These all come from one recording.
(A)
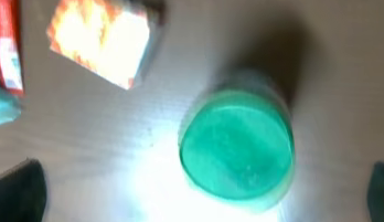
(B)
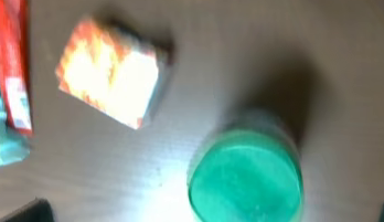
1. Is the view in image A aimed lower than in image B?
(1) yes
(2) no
(1) yes
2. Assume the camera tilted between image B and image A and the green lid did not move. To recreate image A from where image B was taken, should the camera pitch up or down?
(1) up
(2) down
(2) down
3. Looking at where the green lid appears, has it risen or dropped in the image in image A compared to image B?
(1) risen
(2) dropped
(1) risen
